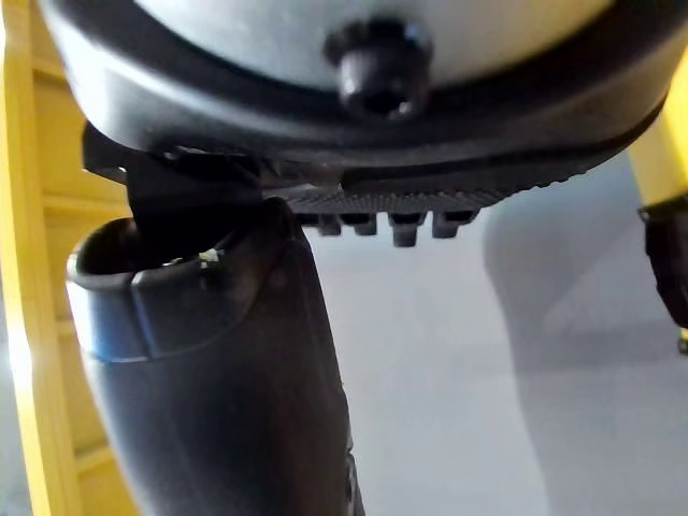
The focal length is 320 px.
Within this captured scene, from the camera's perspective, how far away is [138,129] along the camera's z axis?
0.059 meters

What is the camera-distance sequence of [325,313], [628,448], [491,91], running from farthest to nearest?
1. [628,448]
2. [325,313]
3. [491,91]

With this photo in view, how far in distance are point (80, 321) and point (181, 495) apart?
0.132ft

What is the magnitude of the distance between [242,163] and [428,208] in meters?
0.049

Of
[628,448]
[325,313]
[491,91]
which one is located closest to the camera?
[491,91]

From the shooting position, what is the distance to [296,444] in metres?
0.071

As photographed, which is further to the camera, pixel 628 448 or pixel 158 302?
pixel 628 448

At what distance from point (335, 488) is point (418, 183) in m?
0.076

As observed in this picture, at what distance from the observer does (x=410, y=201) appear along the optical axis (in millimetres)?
83

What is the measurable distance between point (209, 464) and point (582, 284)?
0.169 m

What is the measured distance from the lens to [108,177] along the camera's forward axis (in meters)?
0.070

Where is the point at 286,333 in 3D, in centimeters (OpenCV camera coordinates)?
(-1.4, 1.5, 6.9)

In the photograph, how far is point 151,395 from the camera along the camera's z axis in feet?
0.200

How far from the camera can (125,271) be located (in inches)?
2.40

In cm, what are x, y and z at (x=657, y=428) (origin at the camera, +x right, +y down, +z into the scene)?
(14.0, 7.6, 14.5)

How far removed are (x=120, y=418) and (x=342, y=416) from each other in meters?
0.048

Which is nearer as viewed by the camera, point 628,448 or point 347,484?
point 347,484

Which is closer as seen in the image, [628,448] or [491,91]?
[491,91]

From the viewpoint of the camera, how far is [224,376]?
0.204ft

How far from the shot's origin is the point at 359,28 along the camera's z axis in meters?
0.045

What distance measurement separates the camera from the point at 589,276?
15.5 centimetres

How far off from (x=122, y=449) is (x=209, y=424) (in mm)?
19

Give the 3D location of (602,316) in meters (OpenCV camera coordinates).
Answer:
(0.119, 0.025, 0.153)
